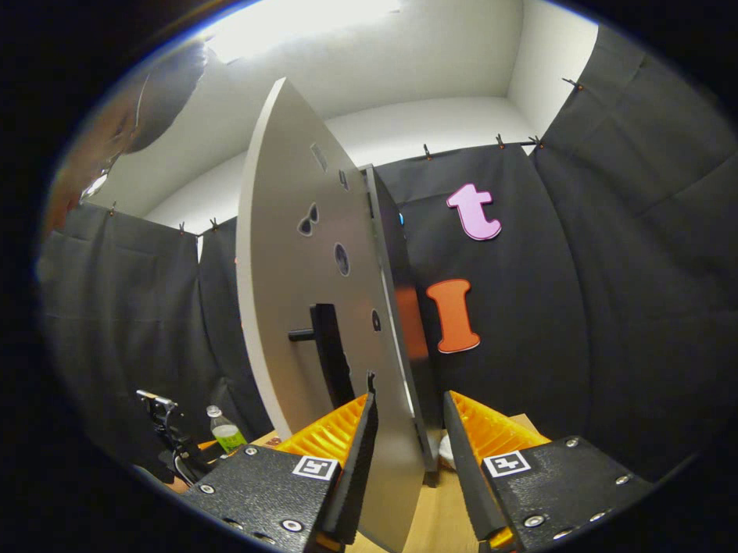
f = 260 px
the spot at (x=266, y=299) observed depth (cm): 17.3
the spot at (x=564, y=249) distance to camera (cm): 91.1
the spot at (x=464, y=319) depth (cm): 96.8
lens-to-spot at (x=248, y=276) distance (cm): 16.4
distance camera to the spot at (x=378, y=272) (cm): 53.4
